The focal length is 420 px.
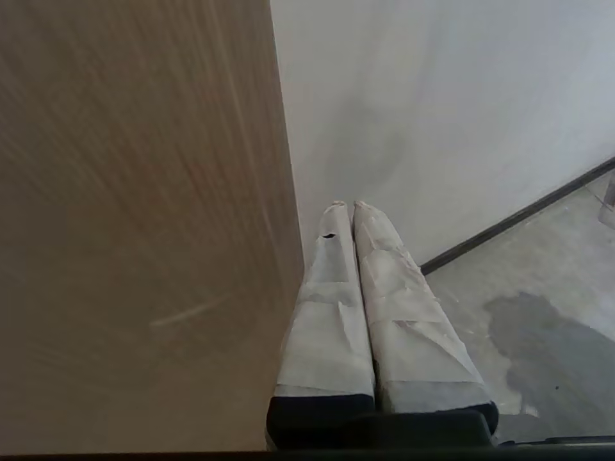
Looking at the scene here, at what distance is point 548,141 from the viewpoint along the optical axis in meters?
0.689

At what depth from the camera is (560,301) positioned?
2.798 ft

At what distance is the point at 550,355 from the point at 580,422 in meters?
0.124

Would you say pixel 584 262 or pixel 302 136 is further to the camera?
pixel 584 262

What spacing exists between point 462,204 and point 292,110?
46.9 centimetres

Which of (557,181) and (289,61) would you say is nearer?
(289,61)

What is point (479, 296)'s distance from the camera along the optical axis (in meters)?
0.866

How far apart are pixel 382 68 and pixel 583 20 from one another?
0.276 m

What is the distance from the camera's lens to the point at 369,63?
35.0 centimetres

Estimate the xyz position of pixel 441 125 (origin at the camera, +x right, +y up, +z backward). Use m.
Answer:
(0.155, 0.122, -0.481)

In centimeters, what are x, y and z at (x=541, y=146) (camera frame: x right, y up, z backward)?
(38.9, 14.0, -68.8)

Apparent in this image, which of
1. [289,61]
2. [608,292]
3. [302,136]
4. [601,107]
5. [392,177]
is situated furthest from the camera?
[608,292]

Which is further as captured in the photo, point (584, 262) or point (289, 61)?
point (584, 262)

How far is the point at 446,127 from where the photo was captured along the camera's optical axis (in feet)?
1.617

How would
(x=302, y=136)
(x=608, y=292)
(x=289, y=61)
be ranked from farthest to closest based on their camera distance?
(x=608, y=292), (x=302, y=136), (x=289, y=61)

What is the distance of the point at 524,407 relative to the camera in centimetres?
75.1

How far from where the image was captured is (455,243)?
87.1cm

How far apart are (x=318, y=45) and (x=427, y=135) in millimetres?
220

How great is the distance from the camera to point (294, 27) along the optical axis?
0.951 feet

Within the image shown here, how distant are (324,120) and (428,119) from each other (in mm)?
146

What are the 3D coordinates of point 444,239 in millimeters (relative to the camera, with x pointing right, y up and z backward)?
(269, -18, -814)

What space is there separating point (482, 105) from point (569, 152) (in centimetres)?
41.9

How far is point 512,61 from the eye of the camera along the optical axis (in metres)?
0.453
